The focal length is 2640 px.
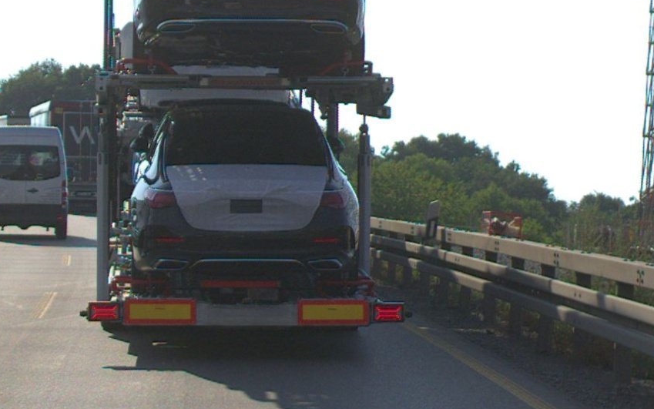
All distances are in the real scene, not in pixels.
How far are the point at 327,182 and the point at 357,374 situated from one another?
4.95ft

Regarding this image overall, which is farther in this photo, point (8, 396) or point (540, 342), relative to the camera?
point (540, 342)

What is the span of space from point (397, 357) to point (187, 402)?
3.96 m

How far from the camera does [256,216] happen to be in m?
20.4

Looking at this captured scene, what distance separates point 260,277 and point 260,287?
14 cm

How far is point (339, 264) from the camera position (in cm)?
2054

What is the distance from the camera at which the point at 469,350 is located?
2257cm

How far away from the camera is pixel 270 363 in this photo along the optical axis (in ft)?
68.3

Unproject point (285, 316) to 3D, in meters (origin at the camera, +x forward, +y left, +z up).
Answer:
(20.71, 0.33, -0.87)

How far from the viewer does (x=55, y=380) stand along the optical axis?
18991 millimetres

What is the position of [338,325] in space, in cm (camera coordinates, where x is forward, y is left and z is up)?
(2076, -9, -95)

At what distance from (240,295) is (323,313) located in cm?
204

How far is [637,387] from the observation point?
1903 cm

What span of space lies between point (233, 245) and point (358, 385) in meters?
2.16

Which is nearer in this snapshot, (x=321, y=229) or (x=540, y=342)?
(x=321, y=229)

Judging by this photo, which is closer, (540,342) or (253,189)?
(253,189)

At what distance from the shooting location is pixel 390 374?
65.4 ft

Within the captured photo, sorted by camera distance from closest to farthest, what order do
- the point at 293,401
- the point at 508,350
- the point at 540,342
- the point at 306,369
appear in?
the point at 293,401, the point at 306,369, the point at 508,350, the point at 540,342

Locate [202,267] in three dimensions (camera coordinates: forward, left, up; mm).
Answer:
(20548, 972, -487)

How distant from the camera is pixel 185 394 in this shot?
1793cm

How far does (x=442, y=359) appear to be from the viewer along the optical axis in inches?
839

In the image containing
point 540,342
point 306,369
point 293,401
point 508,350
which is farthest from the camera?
point 540,342

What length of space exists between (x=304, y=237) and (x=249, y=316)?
78cm
